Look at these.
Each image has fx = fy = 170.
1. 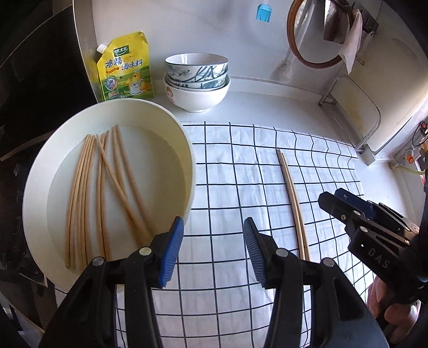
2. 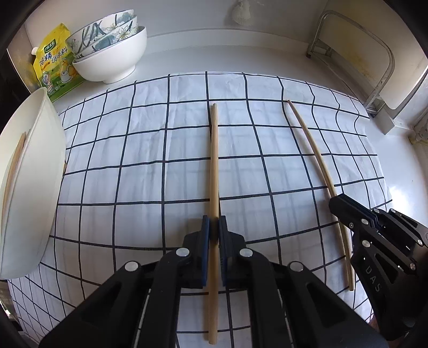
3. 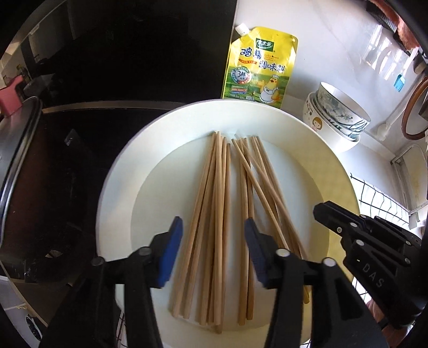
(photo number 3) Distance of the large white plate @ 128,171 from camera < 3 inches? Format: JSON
{"result": false}
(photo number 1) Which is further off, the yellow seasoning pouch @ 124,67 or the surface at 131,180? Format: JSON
{"result": "yellow seasoning pouch @ 124,67"}
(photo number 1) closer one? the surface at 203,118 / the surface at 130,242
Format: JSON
{"result": "surface at 130,242"}
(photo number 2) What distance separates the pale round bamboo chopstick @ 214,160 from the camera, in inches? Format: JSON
{"result_in": 5.8}
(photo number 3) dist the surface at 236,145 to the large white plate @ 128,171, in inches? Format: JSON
{"result_in": 5.7}
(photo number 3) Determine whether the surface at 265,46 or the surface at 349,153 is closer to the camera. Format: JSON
{"result": "surface at 265,46"}
